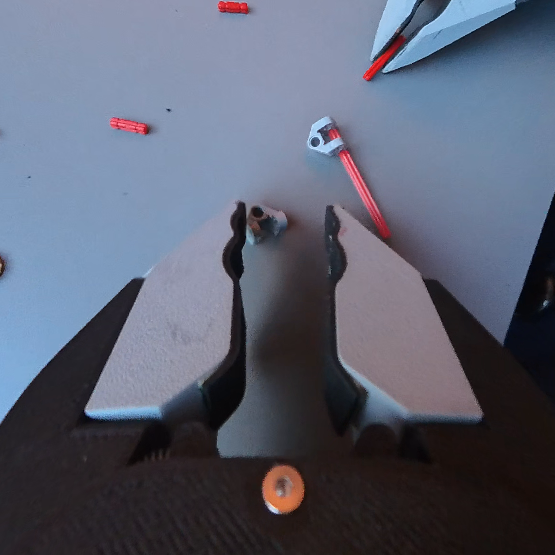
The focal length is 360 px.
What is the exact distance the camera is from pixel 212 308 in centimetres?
8.6

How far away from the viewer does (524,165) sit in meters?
0.192

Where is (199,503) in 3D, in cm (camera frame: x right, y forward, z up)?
(-1.0, 5.2, -3.0)

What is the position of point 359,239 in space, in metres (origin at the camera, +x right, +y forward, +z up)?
(0.025, 0.107, 0.012)

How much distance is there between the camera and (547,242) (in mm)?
222

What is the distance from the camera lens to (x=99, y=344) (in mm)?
79

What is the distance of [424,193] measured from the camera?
0.585 ft

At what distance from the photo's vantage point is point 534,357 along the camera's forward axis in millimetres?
192

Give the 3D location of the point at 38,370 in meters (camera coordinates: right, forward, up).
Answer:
(-0.087, 0.138, -0.033)

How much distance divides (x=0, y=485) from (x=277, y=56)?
0.196 metres

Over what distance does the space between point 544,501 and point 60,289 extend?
0.155m

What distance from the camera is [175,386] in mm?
70

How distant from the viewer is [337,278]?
105 mm

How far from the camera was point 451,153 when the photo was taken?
7.30 inches
